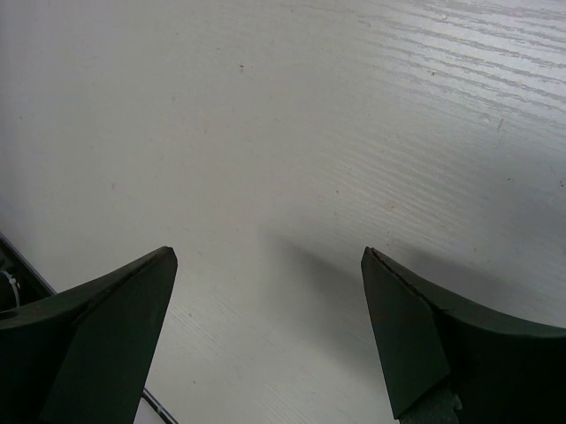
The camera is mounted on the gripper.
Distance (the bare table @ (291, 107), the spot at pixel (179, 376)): 27.3 centimeters
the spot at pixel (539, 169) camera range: 14.6 centimeters
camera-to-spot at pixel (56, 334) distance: 7.1 centimeters
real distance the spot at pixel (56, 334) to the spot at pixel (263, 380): 22.1 centimeters
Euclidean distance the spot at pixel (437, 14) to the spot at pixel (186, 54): 16.8 centimeters
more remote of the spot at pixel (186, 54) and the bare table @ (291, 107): the spot at pixel (186, 54)
